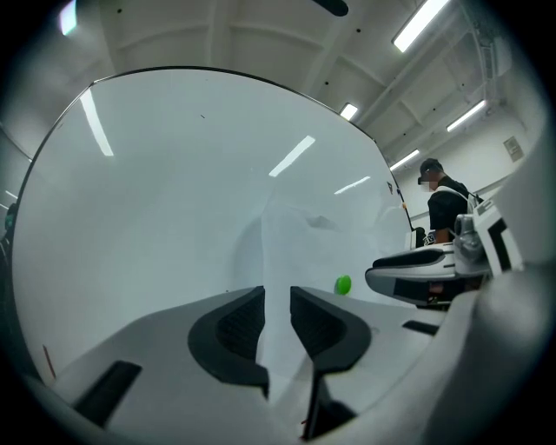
> The spot at pixel [162, 169] from the spot at pixel [217, 275], distance?
[A] 5.3 inches [B] 3.6 inches
[A] 5.3 inches
> For this image, determine the depth of the spot at pixel [162, 169].
[A] 1.1 inches [B] 4.6 inches [C] 2.2 inches
[B] 4.6 inches
> Tell me how far it is between the spot at pixel [348, 282] and the spot at pixel [380, 298].
[A] 9.6 inches [B] 5.3 inches
[B] 5.3 inches
> From this vantage point, how far off is the spot at pixel [301, 196]?
[A] 25.8 inches [B] 14.0 inches [C] 7.5 inches [D] 47.8 inches
[C] 7.5 inches
> Work out how far the spot at pixel [202, 256] is from the spot at pixel [301, 196].
[A] 5.9 inches [B] 2.7 inches [C] 13.0 inches
[A] 5.9 inches
> If I'm looking through this camera, how far away is the spot at pixel [202, 256]?
[A] 2.2 inches [B] 4.6 inches [C] 3.2 inches [D] 6.5 inches
[B] 4.6 inches
> How much deeper does the spot at pixel [215, 163] sit in the image than the spot at pixel [217, 275]?
[A] 0.6 inches [B] 1.2 inches [C] 2.6 inches [D] 5.7 inches
[B] 1.2 inches
> Checking: how far is the spot at pixel [380, 298] from my camera right now?
[A] 8.4 inches [B] 5.1 inches [C] 1.8 inches [D] 3.0 inches
[A] 8.4 inches
